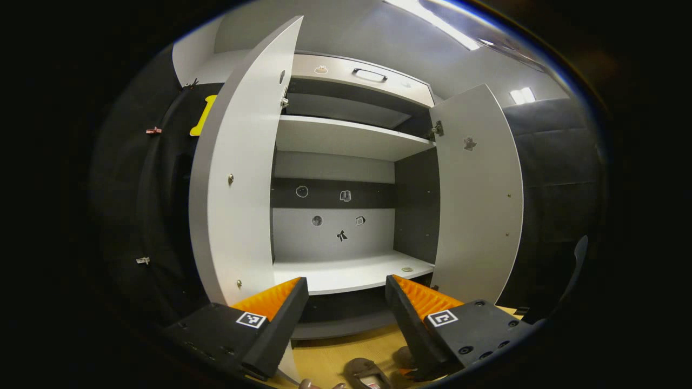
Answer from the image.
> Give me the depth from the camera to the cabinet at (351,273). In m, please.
Close to 0.484 m.
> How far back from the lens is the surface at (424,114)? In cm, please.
52.4 cm.
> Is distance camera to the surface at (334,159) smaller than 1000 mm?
Yes.
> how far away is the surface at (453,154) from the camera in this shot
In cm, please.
The camera is 42.5 cm from the surface at (453,154).
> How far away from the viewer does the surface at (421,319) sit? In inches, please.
It's 2.7 in away.
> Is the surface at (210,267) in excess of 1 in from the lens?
Yes.
